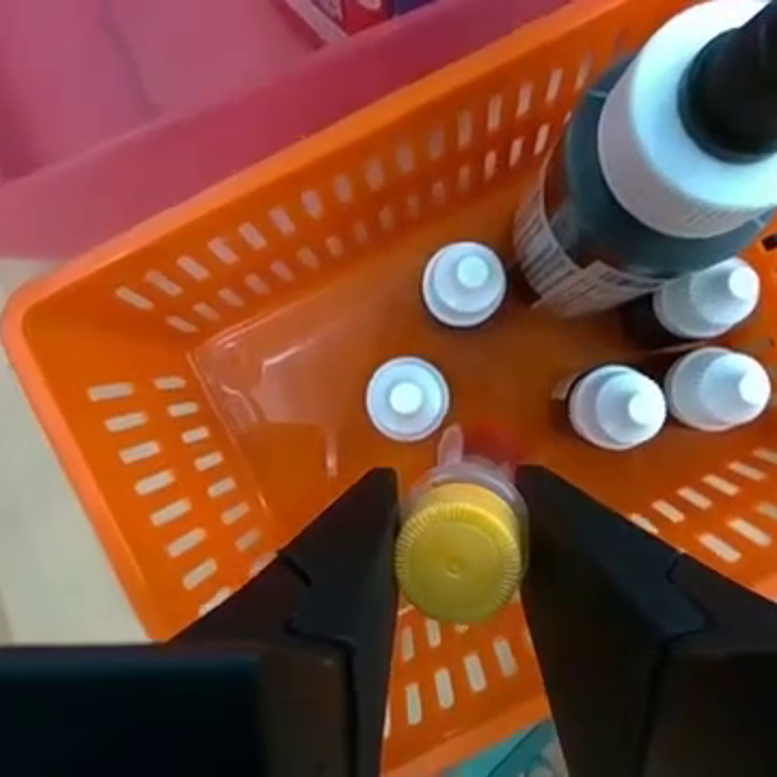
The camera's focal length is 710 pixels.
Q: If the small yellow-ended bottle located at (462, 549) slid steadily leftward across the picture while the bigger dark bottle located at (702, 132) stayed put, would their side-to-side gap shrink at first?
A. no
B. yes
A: A
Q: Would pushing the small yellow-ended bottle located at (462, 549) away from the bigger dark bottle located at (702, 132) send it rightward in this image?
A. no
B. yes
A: A
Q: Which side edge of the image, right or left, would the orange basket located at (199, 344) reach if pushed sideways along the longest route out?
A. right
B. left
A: A
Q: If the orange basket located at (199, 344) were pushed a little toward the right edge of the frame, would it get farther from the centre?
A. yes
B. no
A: B
